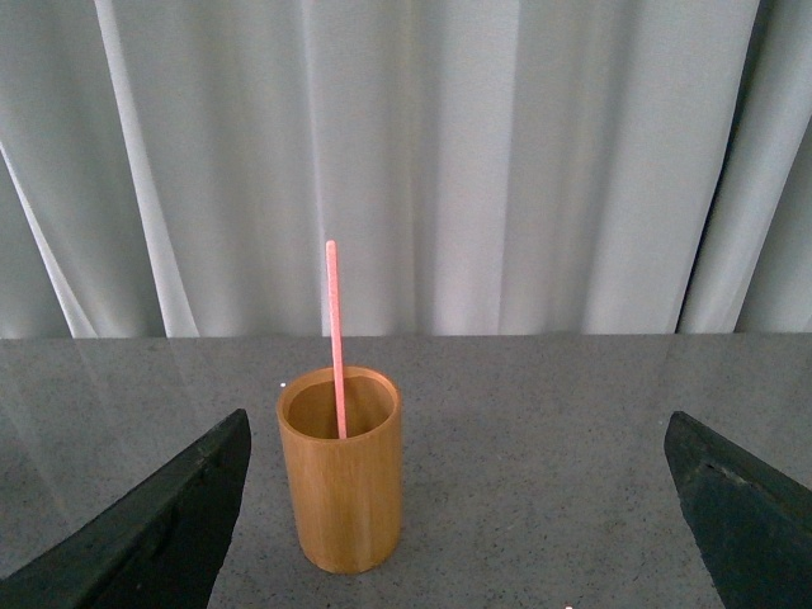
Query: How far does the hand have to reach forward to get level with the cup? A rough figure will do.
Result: Looking down the gripper's axis, the fingertips are behind the cup by 149 millimeters.
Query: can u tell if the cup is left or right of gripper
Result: Horizontally, the cup is offset from the gripper to the left.
